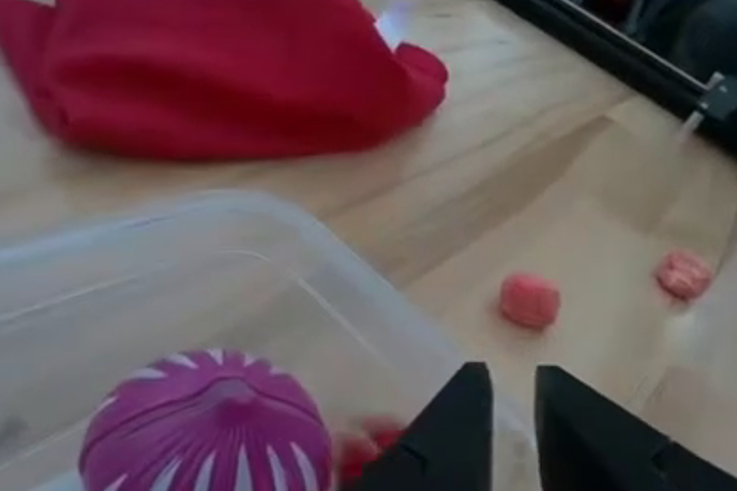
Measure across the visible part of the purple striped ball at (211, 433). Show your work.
Actual span ~ 5.2 cm
Edges: (88, 433), (326, 433)
Span in pixels = 326 - 88 = 238 px
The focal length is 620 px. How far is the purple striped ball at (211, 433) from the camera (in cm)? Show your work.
Depth = focal length * actual span / span in pixels = 620 * 5.2 / 238 = 13.5 cm
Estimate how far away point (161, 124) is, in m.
0.247
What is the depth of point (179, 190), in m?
0.249
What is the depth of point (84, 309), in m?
0.192
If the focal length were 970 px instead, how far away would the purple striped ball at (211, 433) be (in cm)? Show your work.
Depth = focal length * actual span / span in pixels = 970 * 5.2 / 238 = 21.2 cm
